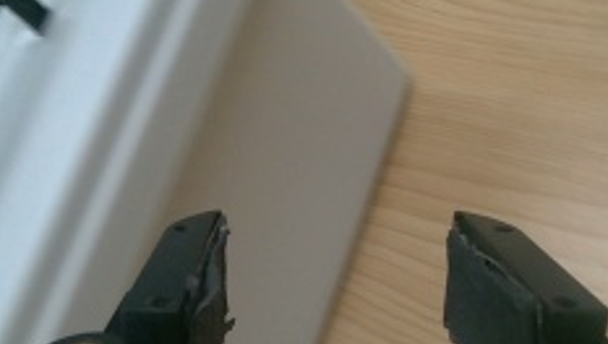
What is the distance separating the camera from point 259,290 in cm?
22.2

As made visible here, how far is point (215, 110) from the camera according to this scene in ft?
0.635

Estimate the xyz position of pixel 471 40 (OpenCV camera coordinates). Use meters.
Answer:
(0.078, -0.061, 0.275)

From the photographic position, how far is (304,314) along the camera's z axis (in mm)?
244

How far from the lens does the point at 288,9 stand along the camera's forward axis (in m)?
0.215

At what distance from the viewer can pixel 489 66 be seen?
26.3 cm

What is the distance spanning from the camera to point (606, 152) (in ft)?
0.699

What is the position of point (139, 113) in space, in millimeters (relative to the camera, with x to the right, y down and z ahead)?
(-50, -18, 172)

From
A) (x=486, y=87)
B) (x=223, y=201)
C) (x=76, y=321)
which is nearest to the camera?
(x=76, y=321)

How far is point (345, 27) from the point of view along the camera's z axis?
0.241m

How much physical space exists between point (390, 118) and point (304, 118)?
0.060 metres

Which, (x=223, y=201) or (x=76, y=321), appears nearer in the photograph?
(x=76, y=321)

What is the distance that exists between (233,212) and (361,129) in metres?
0.079

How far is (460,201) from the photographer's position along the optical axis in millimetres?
243

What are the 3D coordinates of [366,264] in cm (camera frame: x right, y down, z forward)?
(2.9, 4.3, 26.0)

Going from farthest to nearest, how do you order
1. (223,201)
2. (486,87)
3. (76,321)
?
(486,87)
(223,201)
(76,321)

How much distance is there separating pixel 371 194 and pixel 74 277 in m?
0.148

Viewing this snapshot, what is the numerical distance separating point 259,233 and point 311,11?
0.088 metres

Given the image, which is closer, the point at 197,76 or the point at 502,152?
the point at 197,76

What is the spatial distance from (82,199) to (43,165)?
0.076 ft

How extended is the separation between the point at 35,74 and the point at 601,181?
215 millimetres

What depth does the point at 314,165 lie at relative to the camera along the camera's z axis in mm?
236

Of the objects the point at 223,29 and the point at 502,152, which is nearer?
the point at 223,29
